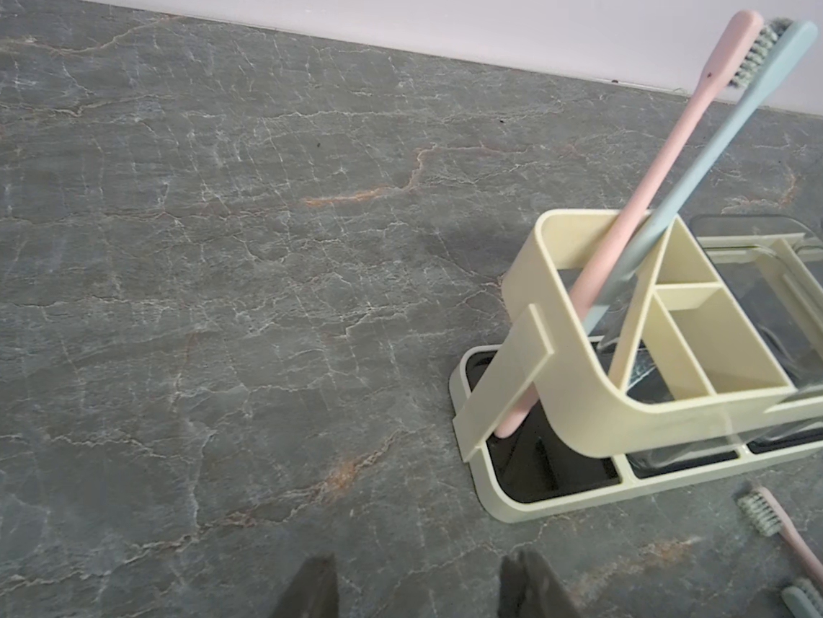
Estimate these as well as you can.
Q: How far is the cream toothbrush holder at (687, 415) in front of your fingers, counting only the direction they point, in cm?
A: 5.9 centimetres
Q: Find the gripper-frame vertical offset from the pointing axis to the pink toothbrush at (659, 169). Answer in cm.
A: up by 4.9 centimetres
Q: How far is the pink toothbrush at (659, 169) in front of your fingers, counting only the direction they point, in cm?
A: 12.2 centimetres
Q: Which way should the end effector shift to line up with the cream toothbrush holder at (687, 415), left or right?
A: right
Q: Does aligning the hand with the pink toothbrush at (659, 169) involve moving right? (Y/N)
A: Y
